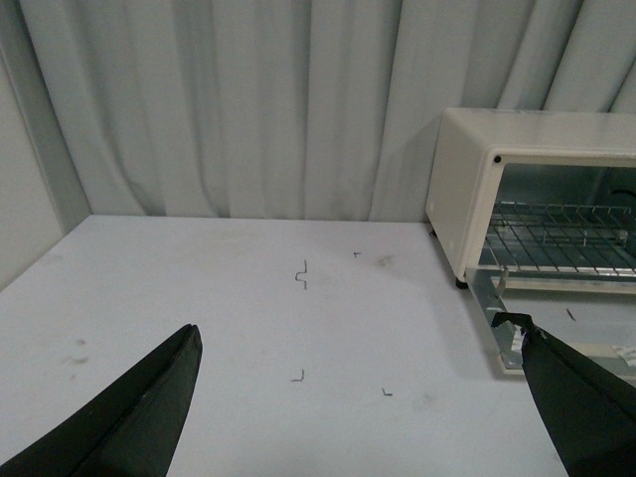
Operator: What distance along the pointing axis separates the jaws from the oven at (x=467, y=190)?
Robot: about 37.4 cm
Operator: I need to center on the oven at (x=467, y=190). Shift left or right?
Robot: right
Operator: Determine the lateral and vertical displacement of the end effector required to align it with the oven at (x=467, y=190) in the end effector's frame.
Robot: 17.5 cm to the right; 11.5 cm down
